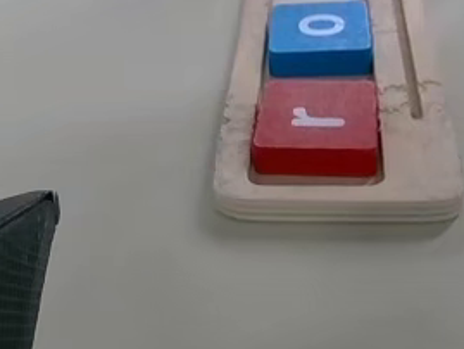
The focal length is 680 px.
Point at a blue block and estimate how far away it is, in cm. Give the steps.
Location: (316, 38)
Opposite edges: (269, 40), (371, 37)
Size in pixels = sqrt((371 - 269)**2 + (40 - 37)**2) = 102 px
Actual size ~ 3.0 cm
Depth = focal length * actual size / size in pixels = 680 * 3.0 / 102 = 20.0 cm
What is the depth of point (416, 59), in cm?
19.8
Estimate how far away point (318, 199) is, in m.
0.159
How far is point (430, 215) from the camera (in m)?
0.158
